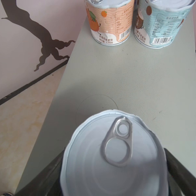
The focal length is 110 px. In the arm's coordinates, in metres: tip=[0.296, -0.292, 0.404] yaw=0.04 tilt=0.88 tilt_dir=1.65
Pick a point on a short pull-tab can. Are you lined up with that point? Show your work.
Short pull-tab can: at (112, 169)
Spot straight below the gripper: (112, 156)
Gap right in the image ≈ 0.002 m
Gap up in the image ≈ -0.006 m
Image right, in the arm's axes = (cos(yaw), sin(yaw)) = (cos(0.04), sin(0.04)) = (0.999, 0.040)
Image up, in the arm's axes = (-sin(yaw), cos(yaw)) = (-0.040, 0.999)
Move = gap right × image right + gap up × image up = 0.002 × (0.999, 0.040) + (-0.006) × (-0.040, 0.999) = (0.002, -0.006) m
Goal = tip + move = (0.296, -0.292) + (0.002, -0.006) = (0.298, -0.298) m
Length of the move = √(0.002² + (-0.006)²) = 0.006 m
Lined up (within 0.02 m)? 0.006 < 0.02, so yes
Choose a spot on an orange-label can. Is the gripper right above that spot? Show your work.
Orange-label can: at (111, 22)
Spot straight below the gripper: (112, 156)
Gap right in the image ≈ -0.001 m
Gap up in the image ≈ 0.158 m
Image right, in the arm's axes = (cos(yaw), sin(yaw)) = (cos(0.04), sin(0.04)) = (0.999, 0.040)
Image up, in the arm's axes = (-sin(yaw), cos(yaw)) = (-0.040, 0.999)
Move = gap right × image right + gap up × image up = -0.001 × (0.999, 0.040) + 0.158 × (-0.040, 0.999) = (-0.007, 0.158) m
Goal = tip + move = (0.296, -0.292) + (-0.007, 0.158) = (0.289, -0.134) m
Length of the move = √((-0.007)² + 0.158²) = 0.158 m
Lined up (within 0.02 m)? 0.158 ≥ 0.02, so no
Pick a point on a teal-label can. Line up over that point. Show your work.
Teal-label can: at (162, 25)
Spot straight below the gripper: (112, 156)
Gap right in the image ≈ 0.071 m
Gap up in the image ≈ 0.152 m
Image right, in the arm's axes = (cos(yaw), sin(yaw)) = (cos(0.04), sin(0.04)) = (0.999, 0.040)
Image up, in the arm's axes = (-sin(yaw), cos(yaw)) = (-0.040, 0.999)
Move = gap right × image right + gap up × image up = 0.071 × (0.999, 0.040) + 0.152 × (-0.040, 0.999) = (0.065, 0.155) m
Goal = tip + move = (0.296, -0.292) + (0.065, 0.155) = (0.361, -0.137) m
Length of the move = √(0.065² + 0.155²) = 0.168 m
Lined up to begin with (within 0.02 m)? 0.168 ≥ 0.02, so no
